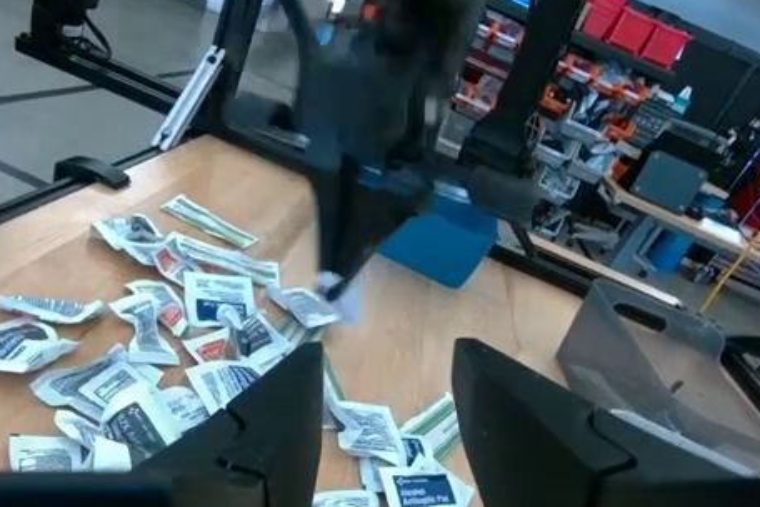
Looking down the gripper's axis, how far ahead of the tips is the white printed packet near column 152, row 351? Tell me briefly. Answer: Approximately 0.193 meters.
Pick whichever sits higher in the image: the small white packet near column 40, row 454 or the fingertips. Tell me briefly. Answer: The fingertips are higher in the image.
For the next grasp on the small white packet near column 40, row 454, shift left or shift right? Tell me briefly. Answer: From what I can see, left.
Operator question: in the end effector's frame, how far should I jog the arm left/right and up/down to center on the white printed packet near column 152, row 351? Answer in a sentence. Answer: It's 0.122 meters to the left and 0.106 meters down in the gripper's frame.
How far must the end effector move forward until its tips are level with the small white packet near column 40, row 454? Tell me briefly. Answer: Still 0.104 meters.
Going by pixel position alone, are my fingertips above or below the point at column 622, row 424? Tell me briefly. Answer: The fingertips appear above the point at column 622, row 424 in the photo.
